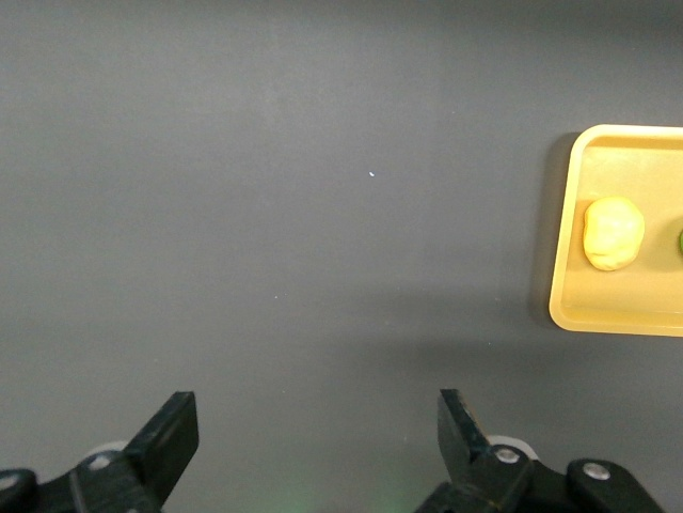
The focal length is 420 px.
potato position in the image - (613, 233)
